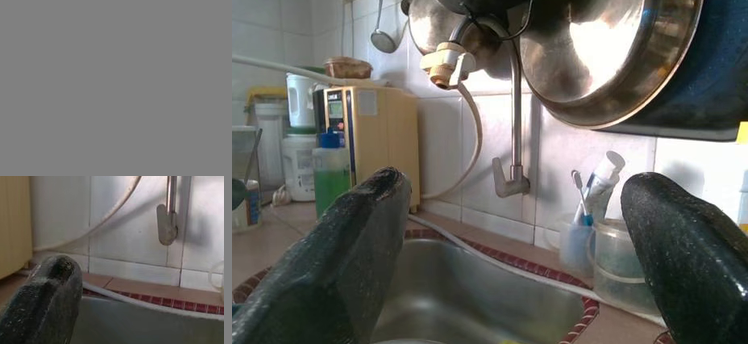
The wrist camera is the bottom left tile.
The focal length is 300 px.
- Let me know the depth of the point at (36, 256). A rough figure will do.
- 65 cm
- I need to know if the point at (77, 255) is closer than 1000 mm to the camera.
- yes
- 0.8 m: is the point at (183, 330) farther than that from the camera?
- no
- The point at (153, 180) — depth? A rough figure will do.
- 54 cm
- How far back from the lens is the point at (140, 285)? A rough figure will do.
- 57 cm
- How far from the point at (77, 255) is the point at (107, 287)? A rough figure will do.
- 11 cm
